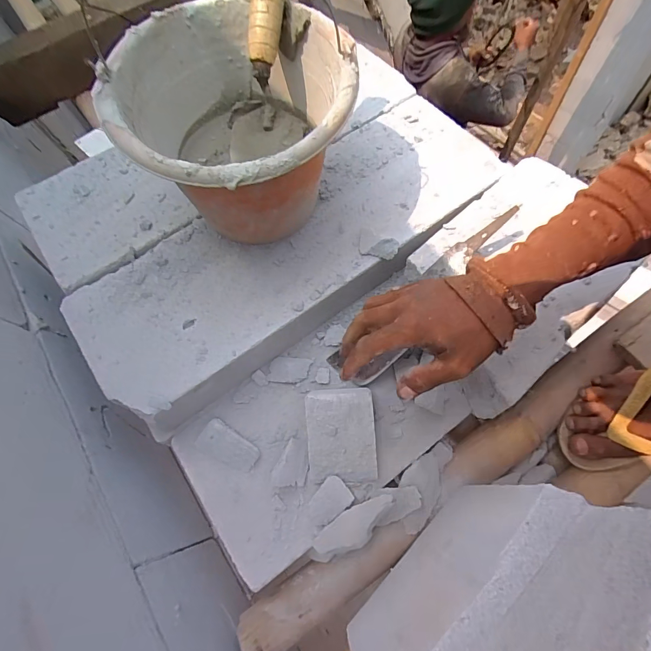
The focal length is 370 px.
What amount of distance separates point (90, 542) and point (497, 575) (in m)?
0.359

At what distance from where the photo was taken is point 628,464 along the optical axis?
42.4 cm

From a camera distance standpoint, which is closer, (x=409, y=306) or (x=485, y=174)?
(x=409, y=306)

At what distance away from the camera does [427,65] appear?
1.546 m

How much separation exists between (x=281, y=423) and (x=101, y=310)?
25.8 centimetres

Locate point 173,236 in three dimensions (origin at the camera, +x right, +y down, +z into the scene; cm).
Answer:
(-19.9, -11.8, 49.2)

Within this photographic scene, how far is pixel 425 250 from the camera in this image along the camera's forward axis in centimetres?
46.4

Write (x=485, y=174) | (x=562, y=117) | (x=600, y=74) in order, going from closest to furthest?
(x=485, y=174) → (x=600, y=74) → (x=562, y=117)

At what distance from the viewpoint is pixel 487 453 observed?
45.8 centimetres

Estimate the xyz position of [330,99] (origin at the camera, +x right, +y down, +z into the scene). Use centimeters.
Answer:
(0.5, -23.7, 39.2)

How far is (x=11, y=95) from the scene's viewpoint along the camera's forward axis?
780mm

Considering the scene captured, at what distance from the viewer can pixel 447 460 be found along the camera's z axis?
45.5 centimetres

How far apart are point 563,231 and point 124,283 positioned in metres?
0.471

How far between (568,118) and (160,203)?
8.723 ft

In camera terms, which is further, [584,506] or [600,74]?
[600,74]

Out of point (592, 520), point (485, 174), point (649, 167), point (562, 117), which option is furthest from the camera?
point (562, 117)

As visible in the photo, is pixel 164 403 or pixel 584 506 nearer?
pixel 584 506

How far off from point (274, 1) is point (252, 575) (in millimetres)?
589

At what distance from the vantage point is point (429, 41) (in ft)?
4.973

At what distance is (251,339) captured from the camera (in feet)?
1.412

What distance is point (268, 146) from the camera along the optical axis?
0.451 m

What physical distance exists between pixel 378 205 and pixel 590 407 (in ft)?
1.177

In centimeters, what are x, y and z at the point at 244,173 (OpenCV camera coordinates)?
(-6.6, -12.5, 30.6)
